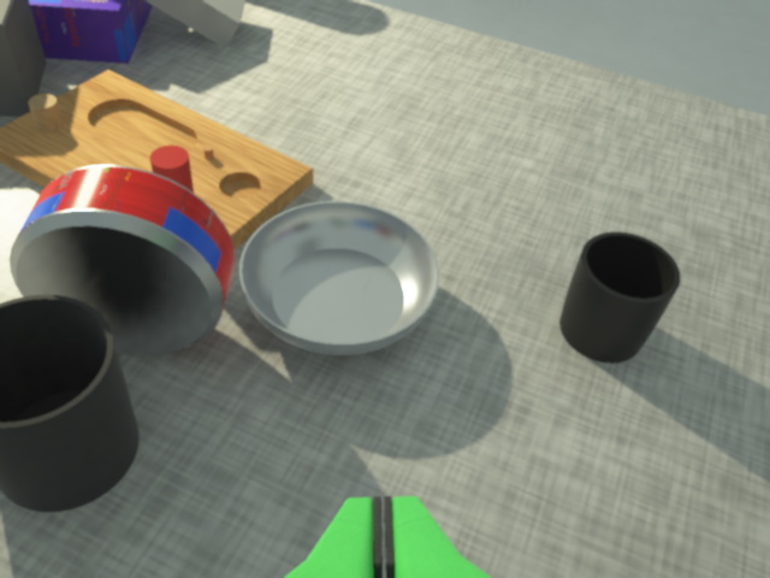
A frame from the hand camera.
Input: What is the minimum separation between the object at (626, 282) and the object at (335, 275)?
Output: 6 cm
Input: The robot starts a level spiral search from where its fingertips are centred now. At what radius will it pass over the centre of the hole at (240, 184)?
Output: 25 cm
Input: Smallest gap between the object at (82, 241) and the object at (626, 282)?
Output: 15 cm
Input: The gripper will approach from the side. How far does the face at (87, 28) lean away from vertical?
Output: 0 deg
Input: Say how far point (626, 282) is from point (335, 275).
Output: 14 cm
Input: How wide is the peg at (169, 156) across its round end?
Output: 2 cm
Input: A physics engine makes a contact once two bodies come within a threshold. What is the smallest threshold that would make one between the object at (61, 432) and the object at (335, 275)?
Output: 6 cm
